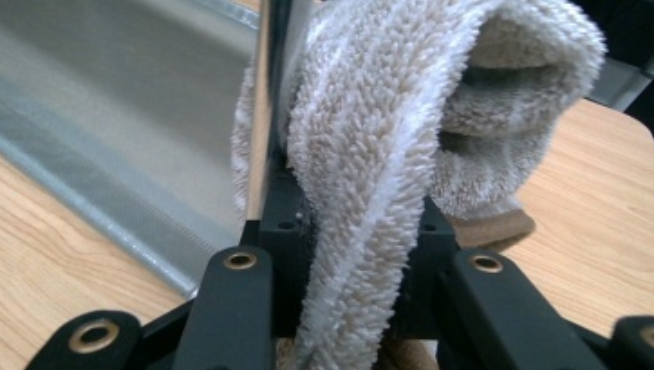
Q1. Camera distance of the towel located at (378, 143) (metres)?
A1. Roughly 0.072 m

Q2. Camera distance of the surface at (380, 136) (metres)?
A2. Roughly 0.072 m

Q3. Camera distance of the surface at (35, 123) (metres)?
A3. Roughly 0.228 m

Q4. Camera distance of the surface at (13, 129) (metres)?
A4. Roughly 0.222 m

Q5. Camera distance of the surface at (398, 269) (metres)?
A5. Roughly 0.074 m

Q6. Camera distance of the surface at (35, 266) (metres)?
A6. Roughly 0.168 m

